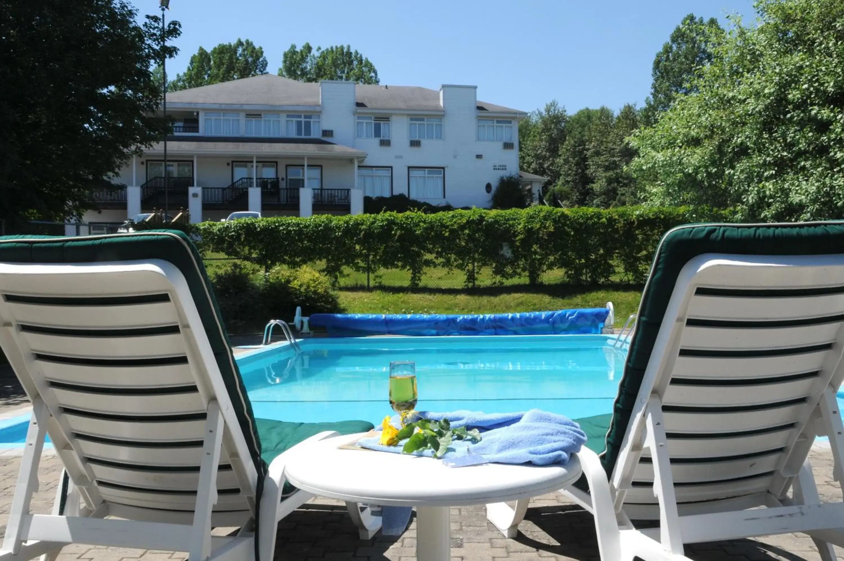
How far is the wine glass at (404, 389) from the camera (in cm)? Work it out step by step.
Endpoints: (403, 361), (403, 418)
Physical size ~ 20.5 cm
Size in the image = 418 - 361 = 57 px
Focal length ~ 680 px
Depth = focal length * physical size / size in the image = 680 * 20.5 / 57 = 244.6 cm
